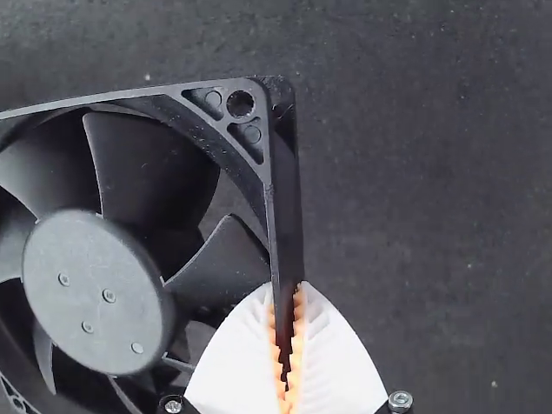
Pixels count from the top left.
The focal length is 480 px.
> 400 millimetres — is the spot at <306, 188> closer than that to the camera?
yes
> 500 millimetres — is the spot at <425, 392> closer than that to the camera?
yes
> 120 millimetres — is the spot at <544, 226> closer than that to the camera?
no
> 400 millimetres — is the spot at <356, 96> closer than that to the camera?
yes
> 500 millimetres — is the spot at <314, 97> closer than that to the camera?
yes
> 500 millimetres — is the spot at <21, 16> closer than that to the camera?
yes
